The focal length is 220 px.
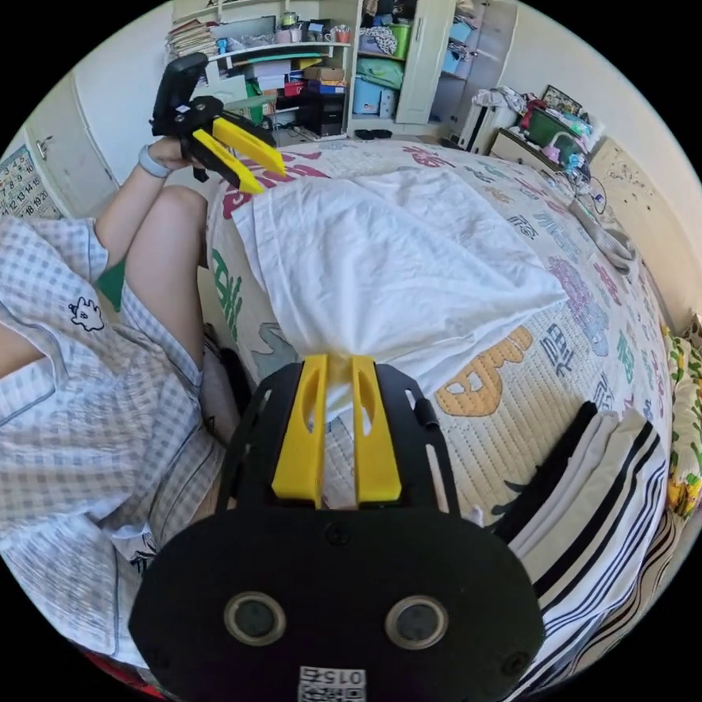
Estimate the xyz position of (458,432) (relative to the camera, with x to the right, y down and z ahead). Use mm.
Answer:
(101, 74, 185)

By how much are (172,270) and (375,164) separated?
444 millimetres

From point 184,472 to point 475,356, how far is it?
0.46 meters

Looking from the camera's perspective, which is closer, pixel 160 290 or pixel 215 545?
pixel 215 545

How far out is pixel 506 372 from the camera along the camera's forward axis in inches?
8.43

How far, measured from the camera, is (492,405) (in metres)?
0.20

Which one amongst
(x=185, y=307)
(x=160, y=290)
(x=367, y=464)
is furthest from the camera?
(x=185, y=307)

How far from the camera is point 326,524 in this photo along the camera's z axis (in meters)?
0.04

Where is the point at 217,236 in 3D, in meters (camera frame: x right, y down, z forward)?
(-0.205, -0.182, 0.285)

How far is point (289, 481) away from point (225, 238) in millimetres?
345

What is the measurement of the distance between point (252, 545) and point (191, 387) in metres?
0.54

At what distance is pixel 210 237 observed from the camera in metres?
0.30

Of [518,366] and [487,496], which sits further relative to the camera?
[518,366]

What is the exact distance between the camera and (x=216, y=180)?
28.8 centimetres

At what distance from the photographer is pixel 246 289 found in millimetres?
253

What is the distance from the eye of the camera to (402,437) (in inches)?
2.88

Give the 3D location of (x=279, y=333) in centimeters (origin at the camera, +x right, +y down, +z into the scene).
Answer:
(-7.4, -1.8, 22.2)

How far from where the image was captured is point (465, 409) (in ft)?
0.64

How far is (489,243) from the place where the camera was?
0.825 feet

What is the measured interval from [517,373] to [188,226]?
0.58m

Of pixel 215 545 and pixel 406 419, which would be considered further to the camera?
pixel 406 419

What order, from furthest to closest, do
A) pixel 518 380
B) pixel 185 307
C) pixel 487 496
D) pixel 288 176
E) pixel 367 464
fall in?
1. pixel 185 307
2. pixel 288 176
3. pixel 518 380
4. pixel 487 496
5. pixel 367 464

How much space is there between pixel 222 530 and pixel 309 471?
3.1cm
